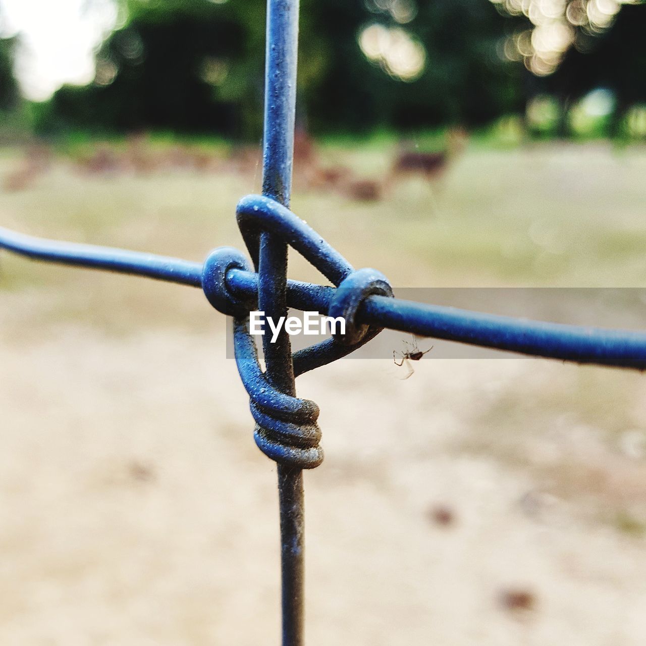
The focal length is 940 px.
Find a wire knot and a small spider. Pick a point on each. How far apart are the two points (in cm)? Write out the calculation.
Wire knot: at (277, 410), depth ≈ 8.4 cm
Small spider: at (410, 355), depth ≈ 8.5 cm
Offset across the image ≈ 1.3 cm
Depth offset = 8.5 − 8.4 = 0.1 cm
Straight-line distance = √(offset across the image² + depth offset²) = √(1.3² + 0.1²) = 1.3 cm
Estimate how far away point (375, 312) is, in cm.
7.5
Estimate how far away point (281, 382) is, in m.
0.09
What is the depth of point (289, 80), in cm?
8.0
